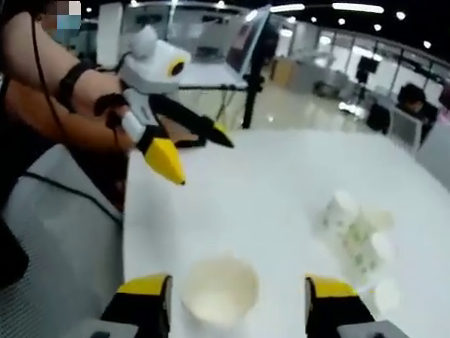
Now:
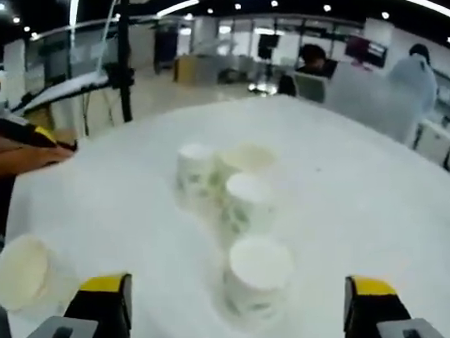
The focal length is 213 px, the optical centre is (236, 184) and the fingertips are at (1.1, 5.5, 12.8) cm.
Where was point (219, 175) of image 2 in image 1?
[356, 225]
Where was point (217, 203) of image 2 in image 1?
[344, 244]
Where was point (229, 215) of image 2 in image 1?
[363, 261]
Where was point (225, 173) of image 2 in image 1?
[364, 227]
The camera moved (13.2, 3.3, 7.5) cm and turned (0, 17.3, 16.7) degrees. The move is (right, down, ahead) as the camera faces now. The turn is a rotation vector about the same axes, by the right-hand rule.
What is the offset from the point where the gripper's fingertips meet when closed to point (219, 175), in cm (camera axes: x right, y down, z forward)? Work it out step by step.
In image 1: (356, 225)
Lens distortion: too large to triangulate
Estimated depth ~ 27.0 cm
Right of the camera = (x - centre x) * depth / focal length = (219 - 236) * 27.0 / 213 = -2.2 cm
Down from the camera = (y - centre y) * depth / focal length = (175 - 184) * 27.0 / 213 = -1.1 cm
Offset = (right, down, depth) - fingertips = (-2.2, -1.1, 27.0) - (1.1, 5.5, 12.8) = (-3.3, -6.6, 14.2) cm
If I closed now, would that point be between the fingertips? no
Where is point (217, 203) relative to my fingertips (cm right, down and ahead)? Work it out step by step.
In image 1: (344, 244)
Lens distortion: too large to triangulate
Estimated depth ~ 30.4 cm
Right of the camera = (x - centre x) * depth / focal length = (217 - 236) * 30.4 / 213 = -2.7 cm
Down from the camera = (y - centre y) * depth / focal length = (203 - 184) * 30.4 / 213 = 2.7 cm
Offset = (right, down, depth) - fingertips = (-2.7, 2.7, 30.4) - (1.1, 5.5, 12.8) = (-3.8, -2.8, 17.6) cm
If I closed now, would that point be between the fingertips? no
